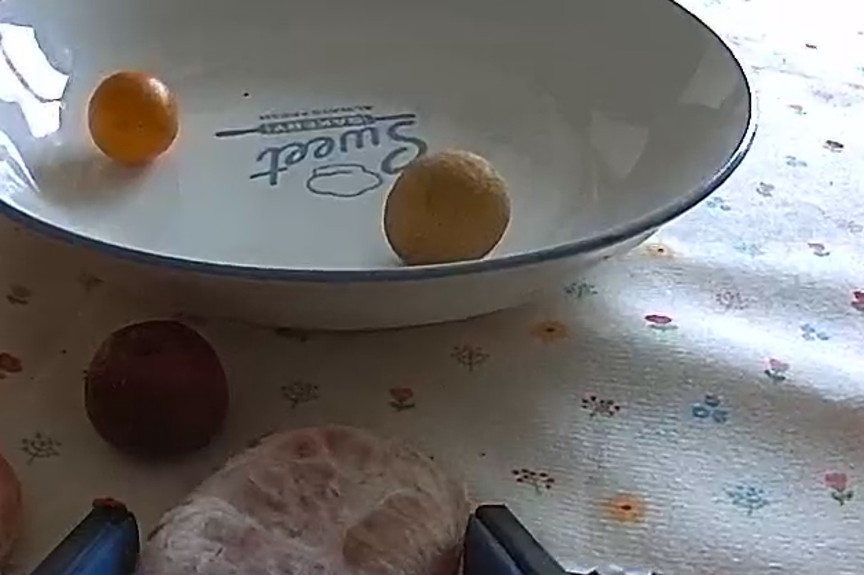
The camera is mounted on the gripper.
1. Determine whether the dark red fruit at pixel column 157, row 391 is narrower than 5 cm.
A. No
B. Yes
B
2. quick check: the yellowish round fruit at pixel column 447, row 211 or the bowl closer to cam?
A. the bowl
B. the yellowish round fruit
B
